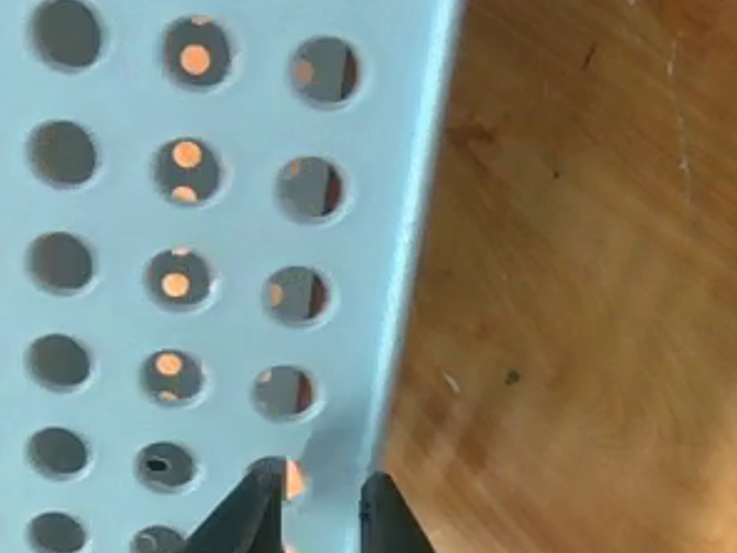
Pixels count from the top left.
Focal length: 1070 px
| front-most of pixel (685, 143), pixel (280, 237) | pixel (280, 237) |
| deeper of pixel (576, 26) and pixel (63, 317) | pixel (576, 26) |
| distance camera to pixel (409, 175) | 5.3 inches |
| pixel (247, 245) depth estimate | 5.4 inches |
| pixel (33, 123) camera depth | 5.0 inches |
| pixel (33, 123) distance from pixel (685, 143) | 6.3 inches |
